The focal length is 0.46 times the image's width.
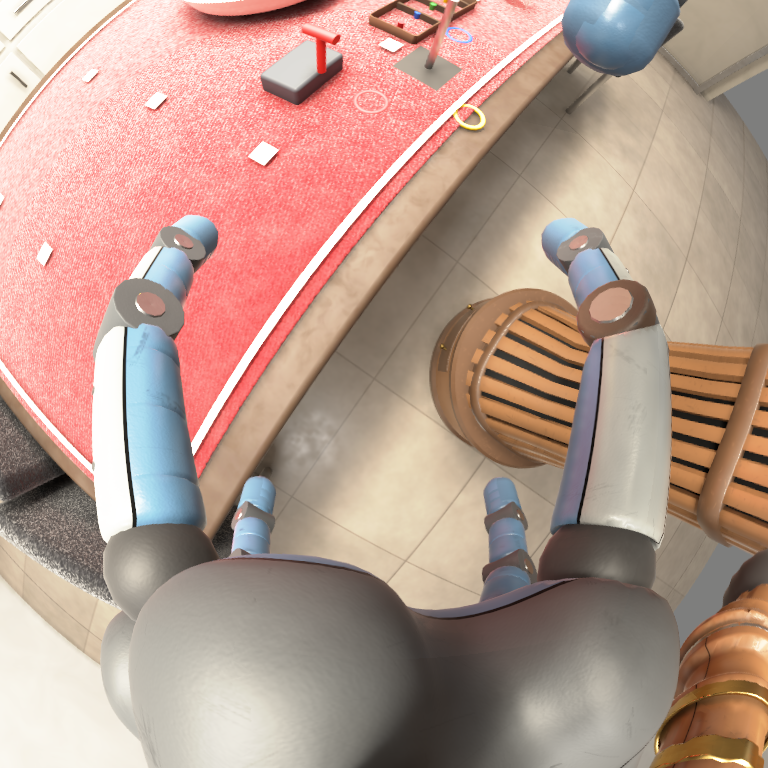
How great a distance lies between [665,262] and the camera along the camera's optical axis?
1419 mm

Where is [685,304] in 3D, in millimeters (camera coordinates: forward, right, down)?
(1460, 1741, -459)

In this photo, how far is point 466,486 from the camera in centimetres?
135.0

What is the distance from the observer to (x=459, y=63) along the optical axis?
0.484 m

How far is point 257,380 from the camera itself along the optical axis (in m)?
0.494

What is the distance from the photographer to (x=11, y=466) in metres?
0.353

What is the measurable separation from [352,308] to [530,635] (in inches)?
19.65

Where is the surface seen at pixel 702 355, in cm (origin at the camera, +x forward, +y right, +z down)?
(50.4, 64.9, -5.8)

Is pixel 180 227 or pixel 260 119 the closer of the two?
pixel 180 227

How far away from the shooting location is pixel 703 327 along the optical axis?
1.497 meters

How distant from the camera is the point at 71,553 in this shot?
0.359m

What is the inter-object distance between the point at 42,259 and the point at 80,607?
1.992 m

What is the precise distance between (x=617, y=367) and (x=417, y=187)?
21.42 inches

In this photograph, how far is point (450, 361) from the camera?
1076 millimetres

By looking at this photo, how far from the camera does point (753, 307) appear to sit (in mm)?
1598

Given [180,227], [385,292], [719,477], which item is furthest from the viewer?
[385,292]

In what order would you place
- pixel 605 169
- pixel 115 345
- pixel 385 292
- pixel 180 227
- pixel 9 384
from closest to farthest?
pixel 115 345 < pixel 180 227 < pixel 9 384 < pixel 385 292 < pixel 605 169

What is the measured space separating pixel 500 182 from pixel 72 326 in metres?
1.533

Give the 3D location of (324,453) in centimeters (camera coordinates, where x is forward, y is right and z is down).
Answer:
(126.6, -22.0, 25.7)

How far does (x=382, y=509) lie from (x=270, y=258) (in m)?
1.085

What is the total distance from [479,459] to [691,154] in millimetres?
2677

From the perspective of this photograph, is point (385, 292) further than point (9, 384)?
Yes

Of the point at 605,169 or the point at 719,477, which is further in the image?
the point at 605,169
